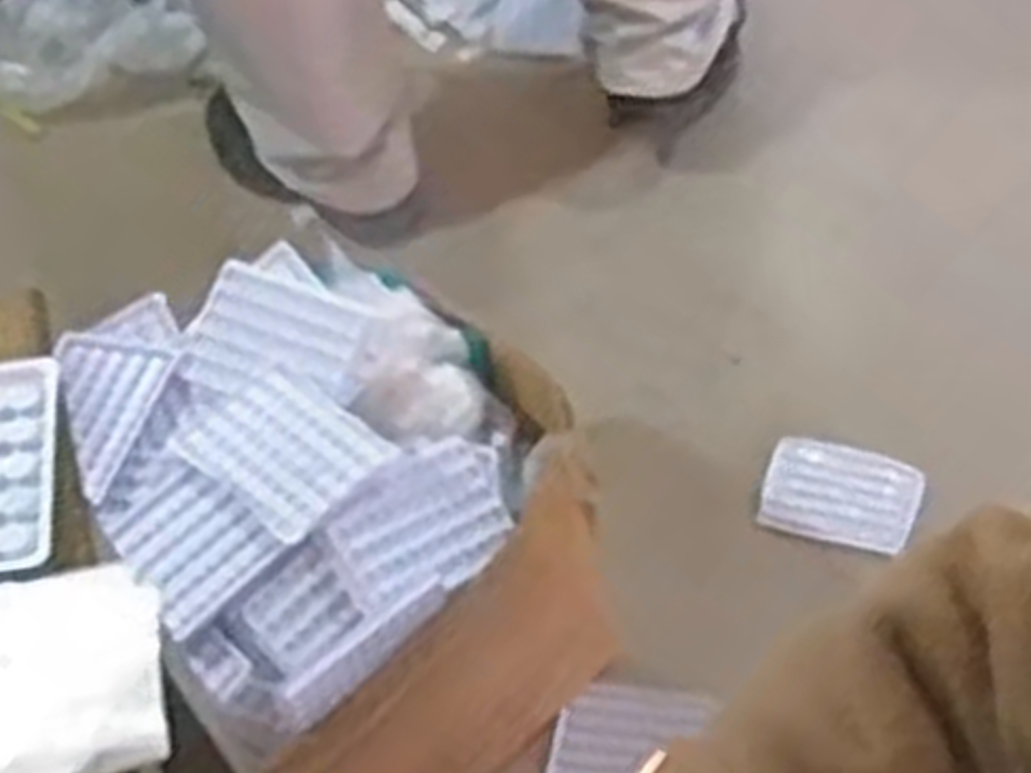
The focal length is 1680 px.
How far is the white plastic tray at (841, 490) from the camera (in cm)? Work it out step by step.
Endpoints: (762, 478), (918, 518)
Real size ≈ 13.6 cm
Size in the image = sqrt((918 - 762)^2 + (518 - 478)^2) = 161 px
Distance from the camera = focal length * real size / size in the image = 1680 * 13.6 / 161 = 141.9 cm
